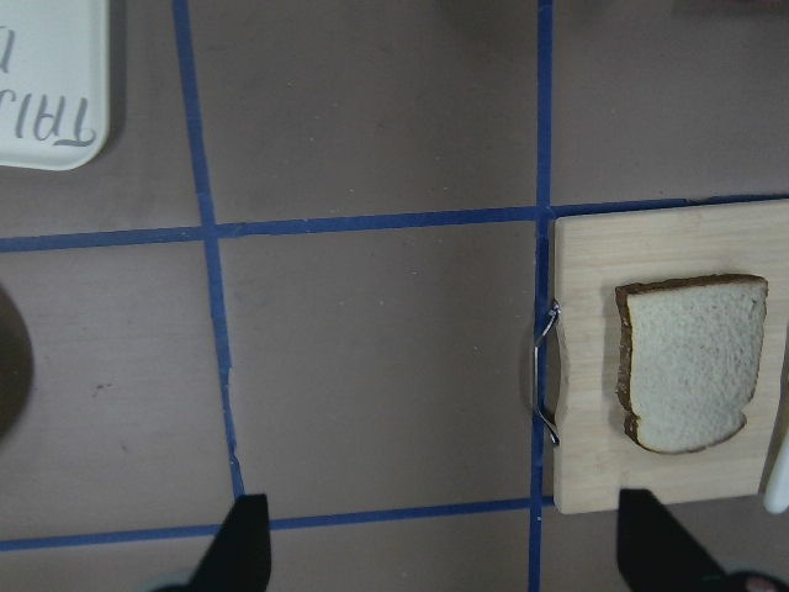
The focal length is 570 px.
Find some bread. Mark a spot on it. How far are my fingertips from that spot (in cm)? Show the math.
Where the fingertips would meet: at (439, 502), depth: about 16.0 cm
Bread: at (694, 329), depth: about 41.2 cm
Ahead = object depth - fingertip depth = 41.2 - 16.0 = 25.2 cm
Right of the fingertips: about 20.2 cm
Down from the fingertips: about -3.3 cm
Distance = sqrt(ahead^2 + right^2 + down^2) = sqrt(25.2^2 + 20.2^2 + (-3.3)^2) = 32.5 cm
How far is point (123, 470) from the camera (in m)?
0.440
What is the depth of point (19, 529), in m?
0.447
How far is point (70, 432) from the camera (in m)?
0.430
